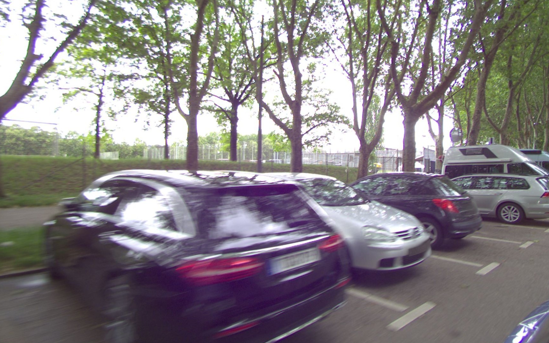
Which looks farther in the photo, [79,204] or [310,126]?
[310,126]

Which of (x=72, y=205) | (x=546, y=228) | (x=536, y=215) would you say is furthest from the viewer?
(x=536, y=215)

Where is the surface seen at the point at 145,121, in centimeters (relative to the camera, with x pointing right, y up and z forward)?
(-1096, 408, 2682)

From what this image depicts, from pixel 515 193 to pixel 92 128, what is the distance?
2661 centimetres

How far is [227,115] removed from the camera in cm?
3003

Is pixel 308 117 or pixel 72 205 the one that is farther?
pixel 308 117

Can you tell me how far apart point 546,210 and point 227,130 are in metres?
24.8

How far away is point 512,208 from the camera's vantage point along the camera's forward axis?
30.0 feet

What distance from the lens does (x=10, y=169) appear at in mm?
13874

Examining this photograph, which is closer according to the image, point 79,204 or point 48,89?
point 79,204

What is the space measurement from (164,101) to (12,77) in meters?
11.3

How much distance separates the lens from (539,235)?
7.25m

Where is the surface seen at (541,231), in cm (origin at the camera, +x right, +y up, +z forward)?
(643, -140, 764)

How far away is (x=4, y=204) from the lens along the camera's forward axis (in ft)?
31.6

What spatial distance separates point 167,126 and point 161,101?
5.92ft

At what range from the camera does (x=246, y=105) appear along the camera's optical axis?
109 feet

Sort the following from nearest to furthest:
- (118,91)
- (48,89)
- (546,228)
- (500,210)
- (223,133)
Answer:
1. (546,228)
2. (500,210)
3. (118,91)
4. (48,89)
5. (223,133)

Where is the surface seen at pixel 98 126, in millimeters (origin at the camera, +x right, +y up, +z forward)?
(-13387, 3320, 24046)

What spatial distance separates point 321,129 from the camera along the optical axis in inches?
1515

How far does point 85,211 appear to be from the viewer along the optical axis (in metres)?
3.70

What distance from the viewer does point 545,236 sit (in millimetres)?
7161

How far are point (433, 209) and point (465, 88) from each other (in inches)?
1369

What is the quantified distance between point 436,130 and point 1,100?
34.4 metres
